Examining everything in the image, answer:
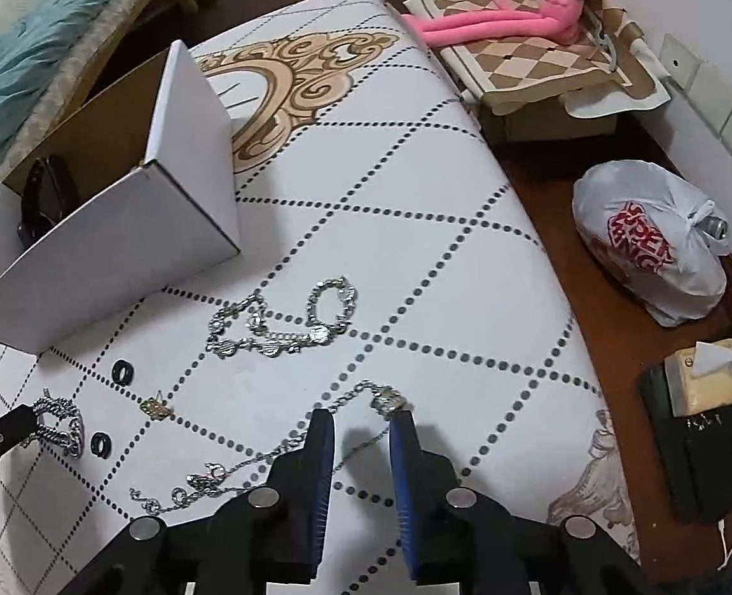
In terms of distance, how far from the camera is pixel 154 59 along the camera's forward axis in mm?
176

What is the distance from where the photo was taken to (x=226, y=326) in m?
0.168

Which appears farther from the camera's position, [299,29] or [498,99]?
[498,99]

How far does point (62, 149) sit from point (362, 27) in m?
0.236

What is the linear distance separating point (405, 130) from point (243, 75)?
0.158 metres

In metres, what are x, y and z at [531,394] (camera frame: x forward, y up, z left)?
(0.128, -0.034, -0.059)

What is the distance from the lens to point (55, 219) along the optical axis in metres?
0.238

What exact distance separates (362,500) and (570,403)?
8.2 cm

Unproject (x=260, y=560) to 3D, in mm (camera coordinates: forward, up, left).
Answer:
(60, -49, 20)

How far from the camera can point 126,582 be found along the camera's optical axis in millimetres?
45

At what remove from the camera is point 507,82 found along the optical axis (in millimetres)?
518

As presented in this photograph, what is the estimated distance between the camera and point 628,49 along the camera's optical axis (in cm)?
46.7

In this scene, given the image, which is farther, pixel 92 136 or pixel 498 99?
pixel 498 99

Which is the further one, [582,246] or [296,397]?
[582,246]

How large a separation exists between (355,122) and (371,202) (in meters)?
0.061

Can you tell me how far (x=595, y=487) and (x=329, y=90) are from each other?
0.249 metres

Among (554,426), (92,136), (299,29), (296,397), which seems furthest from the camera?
(299,29)

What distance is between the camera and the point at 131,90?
0.613 feet

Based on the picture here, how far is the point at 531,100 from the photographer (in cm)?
50.1

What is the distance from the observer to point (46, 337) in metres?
0.184

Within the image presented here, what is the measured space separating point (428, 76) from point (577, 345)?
0.175m

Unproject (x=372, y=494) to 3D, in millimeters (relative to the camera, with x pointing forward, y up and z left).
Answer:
(126, -69, -3)

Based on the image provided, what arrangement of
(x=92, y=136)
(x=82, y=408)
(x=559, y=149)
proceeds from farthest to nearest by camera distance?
(x=559, y=149), (x=92, y=136), (x=82, y=408)
